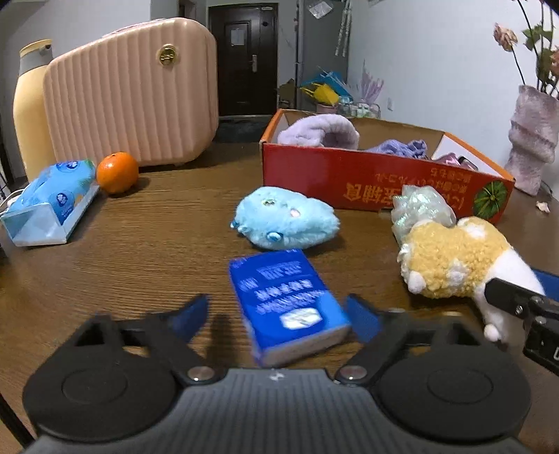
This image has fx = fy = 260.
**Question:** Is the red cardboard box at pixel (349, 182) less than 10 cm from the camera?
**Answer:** no

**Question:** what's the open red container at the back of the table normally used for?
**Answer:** holding or storing things

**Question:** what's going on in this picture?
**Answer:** a dark gripper reaches over a brown wooden table holding a dark blue item, soft fuzzy things, a ribbed pinkish case-like object and an open red box with stuff in it.

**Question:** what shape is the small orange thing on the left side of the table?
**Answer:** round, like a ball

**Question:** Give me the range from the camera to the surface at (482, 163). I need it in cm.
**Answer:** 29.9

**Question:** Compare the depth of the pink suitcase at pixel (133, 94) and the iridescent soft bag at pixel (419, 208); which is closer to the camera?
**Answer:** iridescent soft bag

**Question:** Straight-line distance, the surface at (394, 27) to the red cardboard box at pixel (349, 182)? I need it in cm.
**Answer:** 180.8

